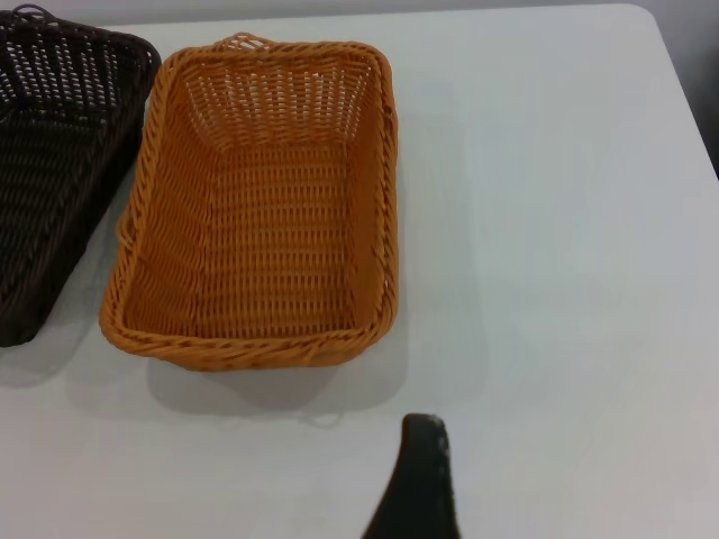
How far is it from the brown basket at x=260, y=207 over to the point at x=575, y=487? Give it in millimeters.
337
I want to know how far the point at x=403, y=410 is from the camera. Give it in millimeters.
495
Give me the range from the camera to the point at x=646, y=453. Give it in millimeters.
471
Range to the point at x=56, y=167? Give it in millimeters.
633
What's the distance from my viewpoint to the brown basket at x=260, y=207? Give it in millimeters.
600
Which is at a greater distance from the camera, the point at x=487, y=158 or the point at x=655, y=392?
point at x=487, y=158
